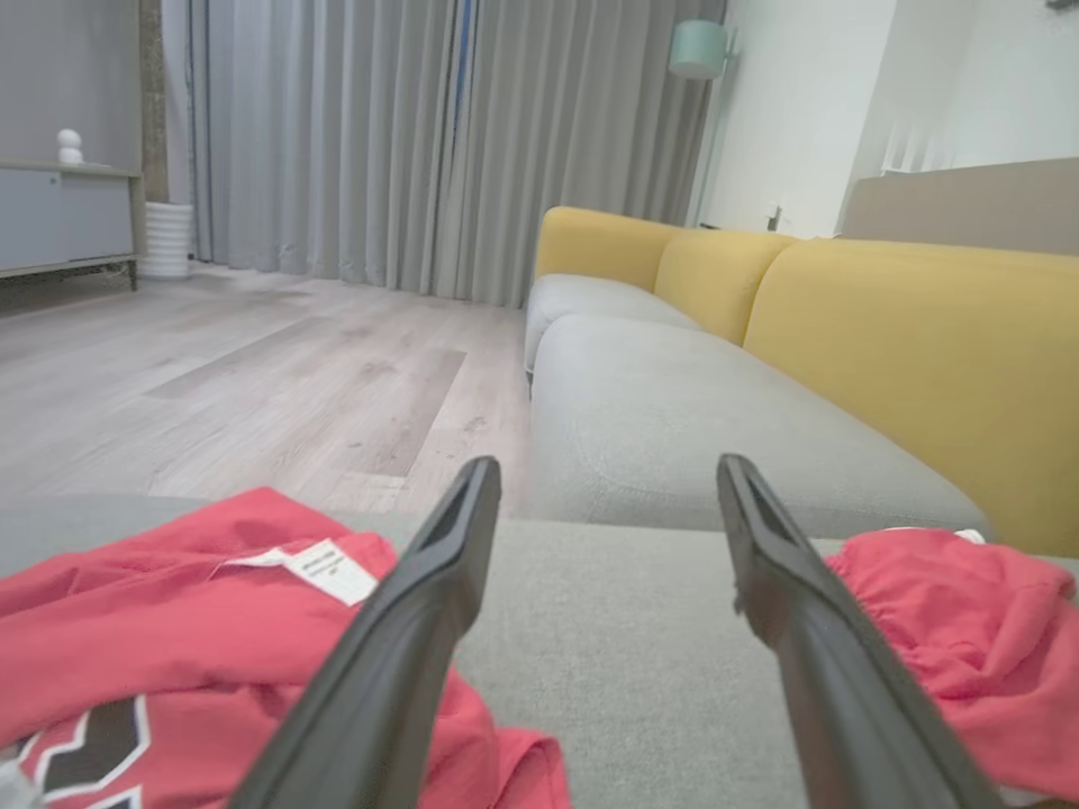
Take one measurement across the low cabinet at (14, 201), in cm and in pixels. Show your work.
Actual span ≈ 35.2 cm
Edges: (14, 161), (14, 275)
Span in the image = 275 − 161 = 114 px
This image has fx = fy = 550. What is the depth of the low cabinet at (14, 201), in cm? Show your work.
Depth = focal length × actual span / span in the image = 550 × 35.2 / 114 = 169.8 cm
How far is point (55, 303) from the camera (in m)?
1.919
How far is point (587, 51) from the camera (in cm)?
311.2
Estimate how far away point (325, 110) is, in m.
3.045
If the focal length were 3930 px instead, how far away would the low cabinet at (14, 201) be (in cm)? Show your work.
Depth = focal length × actual span / span in the image = 3930 × 35.2 / 114 = 1213.5 cm
